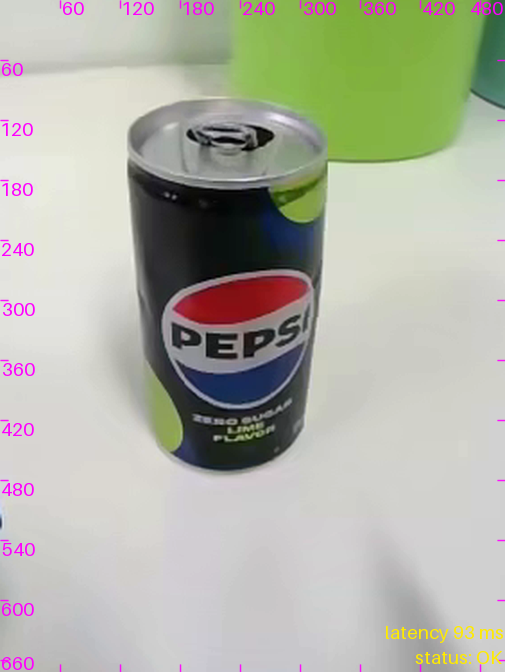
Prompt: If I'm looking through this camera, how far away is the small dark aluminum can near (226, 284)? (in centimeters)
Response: around 18cm

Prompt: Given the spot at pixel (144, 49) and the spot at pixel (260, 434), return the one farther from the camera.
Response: the spot at pixel (144, 49)

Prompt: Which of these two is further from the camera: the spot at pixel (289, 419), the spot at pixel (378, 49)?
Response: the spot at pixel (378, 49)

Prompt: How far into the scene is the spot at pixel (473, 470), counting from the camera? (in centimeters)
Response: around 22cm

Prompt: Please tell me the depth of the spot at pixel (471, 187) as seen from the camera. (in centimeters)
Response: around 37cm

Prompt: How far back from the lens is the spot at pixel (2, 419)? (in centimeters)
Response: around 24cm

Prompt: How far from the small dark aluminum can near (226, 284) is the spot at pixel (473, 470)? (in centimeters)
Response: around 10cm

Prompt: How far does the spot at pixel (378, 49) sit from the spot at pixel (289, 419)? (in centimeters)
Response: around 22cm

